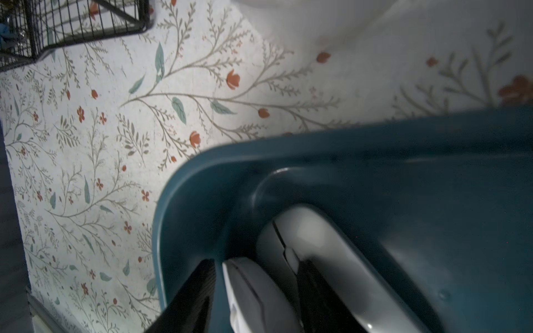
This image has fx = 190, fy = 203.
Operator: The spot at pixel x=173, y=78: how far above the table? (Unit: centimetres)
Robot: 0.0
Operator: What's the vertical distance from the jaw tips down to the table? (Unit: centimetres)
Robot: 3.6
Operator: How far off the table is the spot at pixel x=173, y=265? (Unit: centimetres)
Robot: 5.9
